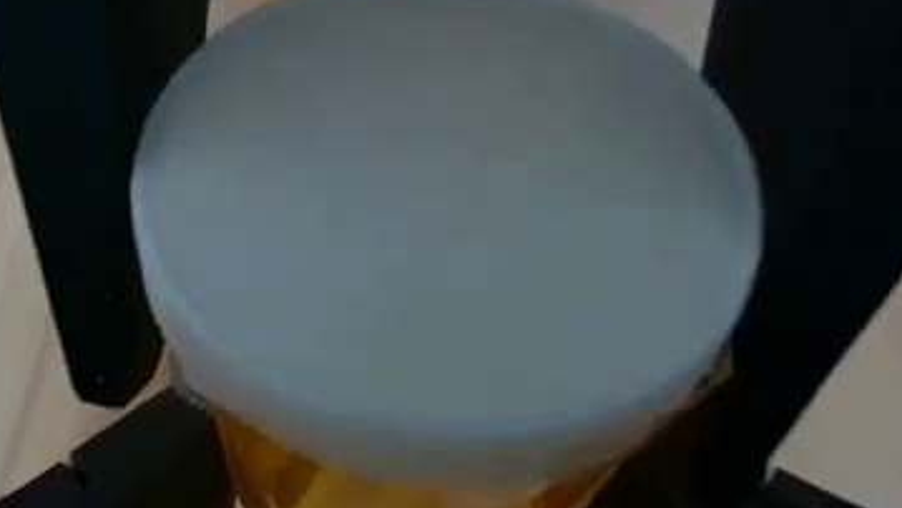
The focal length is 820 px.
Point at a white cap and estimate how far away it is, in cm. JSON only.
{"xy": [445, 209], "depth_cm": 6.1}
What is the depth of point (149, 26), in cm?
7.0
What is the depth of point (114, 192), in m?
0.068
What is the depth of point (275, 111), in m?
0.066
